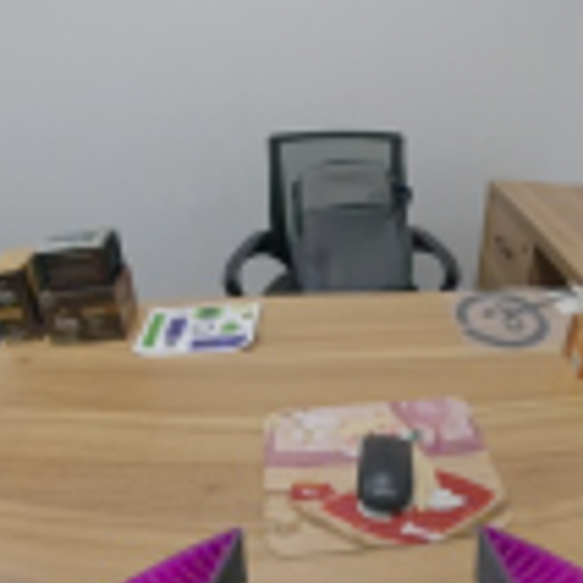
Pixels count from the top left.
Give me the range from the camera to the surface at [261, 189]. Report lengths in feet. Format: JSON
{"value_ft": 6.2}
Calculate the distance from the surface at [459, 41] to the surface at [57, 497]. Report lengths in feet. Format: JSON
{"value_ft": 5.9}
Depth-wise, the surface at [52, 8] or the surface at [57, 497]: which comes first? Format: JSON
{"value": "surface at [57, 497]"}
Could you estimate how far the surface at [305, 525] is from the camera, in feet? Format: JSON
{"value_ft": 1.5}
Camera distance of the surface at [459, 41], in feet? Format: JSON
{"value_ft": 5.0}
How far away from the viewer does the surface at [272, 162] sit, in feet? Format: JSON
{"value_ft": 4.8}
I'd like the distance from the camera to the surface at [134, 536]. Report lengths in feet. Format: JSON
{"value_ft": 1.5}
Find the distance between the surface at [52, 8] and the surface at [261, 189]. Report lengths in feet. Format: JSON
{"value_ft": 4.1}
